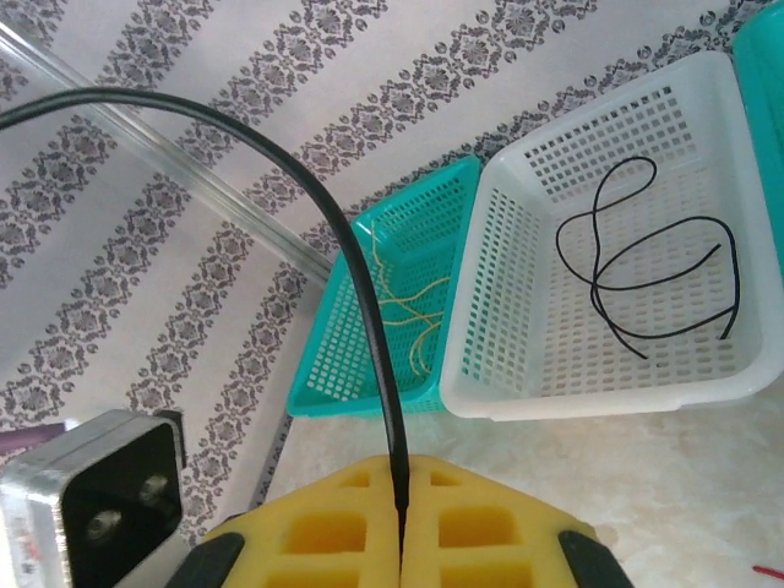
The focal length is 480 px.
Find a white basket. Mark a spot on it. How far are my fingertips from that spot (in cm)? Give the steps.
Where the fingertips would meet: at (395, 481), depth: about 9.3 cm
White basket: at (532, 354), depth: about 51.3 cm
Ahead = object depth - fingertip depth = 51.3 - 9.3 = 42.0 cm
Right of the fingertips: about 14.8 cm
Down from the fingertips: about 2.4 cm
Straight-line distance = sqrt(ahead^2 + right^2 + down^2) = sqrt(42.0^2 + 14.8^2 + 2.4^2) = 44.6 cm
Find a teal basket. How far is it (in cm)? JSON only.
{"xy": [418, 226], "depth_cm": 75.0}
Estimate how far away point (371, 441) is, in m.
0.639
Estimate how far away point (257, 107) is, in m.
0.704
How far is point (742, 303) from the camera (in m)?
0.386
